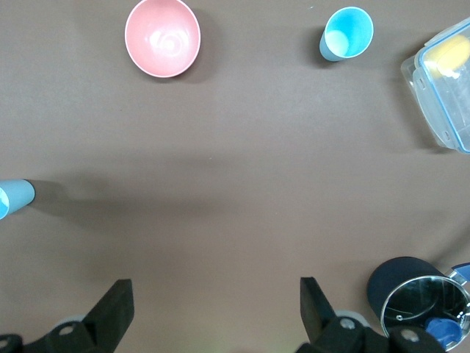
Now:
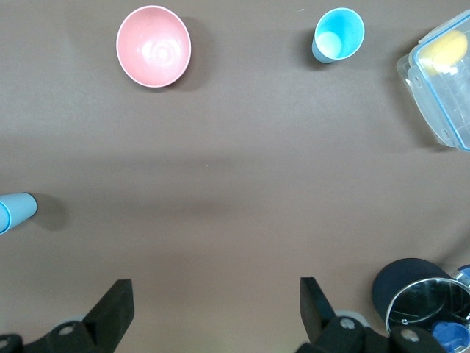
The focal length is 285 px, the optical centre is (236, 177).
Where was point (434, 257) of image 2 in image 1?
[429, 256]
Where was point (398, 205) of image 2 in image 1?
[396, 204]
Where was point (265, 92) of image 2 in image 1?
[271, 87]
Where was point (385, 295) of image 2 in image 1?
[381, 292]
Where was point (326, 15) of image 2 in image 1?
[336, 14]
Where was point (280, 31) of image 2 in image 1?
[289, 28]
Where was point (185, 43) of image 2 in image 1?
[194, 35]
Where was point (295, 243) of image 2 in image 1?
[294, 238]
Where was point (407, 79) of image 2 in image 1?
[410, 81]
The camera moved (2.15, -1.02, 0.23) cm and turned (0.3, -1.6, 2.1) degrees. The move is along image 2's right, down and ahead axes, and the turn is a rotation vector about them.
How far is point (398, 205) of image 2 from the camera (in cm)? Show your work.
In image 1: (396, 204)
Lens distortion: small
Without the rotation = (396, 204) rotated by (-0.3, 1.6, -2.1) degrees = (408, 200)
Disparity in x = 408 - 398 = 10 px
Pixels from centre = 408 - 236 = 172 px
Depth = (focal length × move right - pixels from centre × move ahead) / disparity = (285 × 2.15 - 172 × 0.23) / 10 = (612.75 - 39.56) / 10 = 573.19 / 10 = 57.3 cm
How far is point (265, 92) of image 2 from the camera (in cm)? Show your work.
In image 1: (271, 87)
Lens distortion: small
Without the rotation = (271, 87) rotated by (-0.3, 1.6, -2.1) degrees = (276, 87)
Disparity in x = 276 - 265 = 11 px
Pixels from centre = 276 - 236 = 40 px
Depth = (focal length × move right - pixels from centre × move ahead) / disparity = (285 × 2.15 - 40 × 0.23) / 11 = (612.75 - 9.2) / 11 = 603.55 / 11 = 54.9 cm
